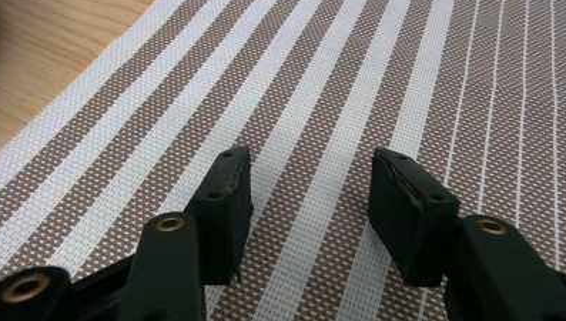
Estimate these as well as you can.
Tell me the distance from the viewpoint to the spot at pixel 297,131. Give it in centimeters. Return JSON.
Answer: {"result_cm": 12.7}
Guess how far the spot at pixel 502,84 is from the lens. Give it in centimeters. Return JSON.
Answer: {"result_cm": 14.1}
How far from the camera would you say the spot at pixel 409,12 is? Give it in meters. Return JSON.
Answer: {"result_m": 0.167}
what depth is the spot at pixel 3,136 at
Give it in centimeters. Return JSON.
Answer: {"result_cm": 12.5}
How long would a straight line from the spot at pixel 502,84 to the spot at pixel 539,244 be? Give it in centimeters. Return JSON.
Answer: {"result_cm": 7.5}
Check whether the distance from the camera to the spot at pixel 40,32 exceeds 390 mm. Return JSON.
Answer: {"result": false}
